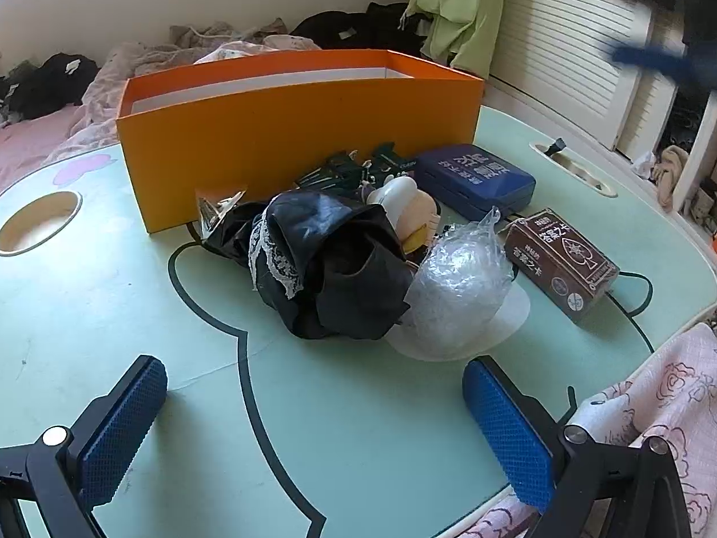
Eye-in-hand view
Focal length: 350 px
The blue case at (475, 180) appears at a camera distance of 18.6 cm.
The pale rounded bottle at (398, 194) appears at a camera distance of 14.8 cm.
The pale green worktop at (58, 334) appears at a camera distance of 12.7 cm.
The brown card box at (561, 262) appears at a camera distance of 13.3 cm.
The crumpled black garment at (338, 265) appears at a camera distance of 10.7 cm.
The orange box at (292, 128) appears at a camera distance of 17.2 cm.
